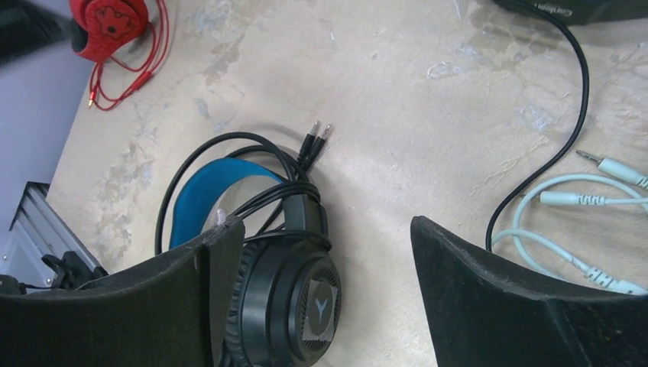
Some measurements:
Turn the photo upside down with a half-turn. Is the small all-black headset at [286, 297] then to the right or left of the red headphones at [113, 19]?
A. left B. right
A.
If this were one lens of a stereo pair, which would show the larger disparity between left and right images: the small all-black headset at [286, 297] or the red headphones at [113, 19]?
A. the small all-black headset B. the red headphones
A.
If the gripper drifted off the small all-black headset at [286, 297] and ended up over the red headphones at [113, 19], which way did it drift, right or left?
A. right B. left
B.
